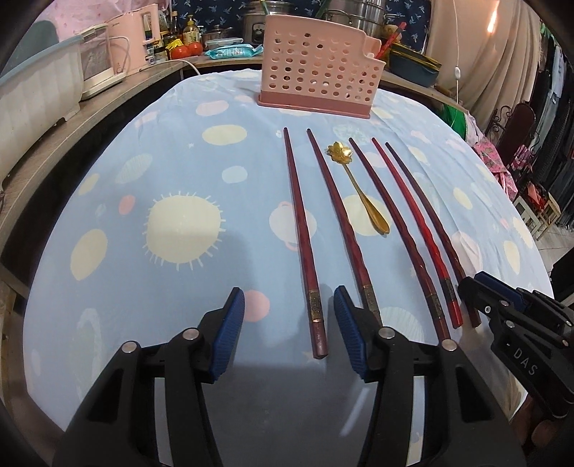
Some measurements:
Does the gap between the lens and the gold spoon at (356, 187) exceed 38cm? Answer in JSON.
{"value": false}
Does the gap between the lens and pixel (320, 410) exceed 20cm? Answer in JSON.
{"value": false}
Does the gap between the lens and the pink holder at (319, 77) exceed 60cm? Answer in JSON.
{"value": false}
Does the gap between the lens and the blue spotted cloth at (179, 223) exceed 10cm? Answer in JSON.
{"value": true}
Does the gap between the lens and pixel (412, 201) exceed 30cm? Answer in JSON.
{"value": false}
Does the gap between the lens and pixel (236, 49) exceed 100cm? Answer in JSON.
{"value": false}
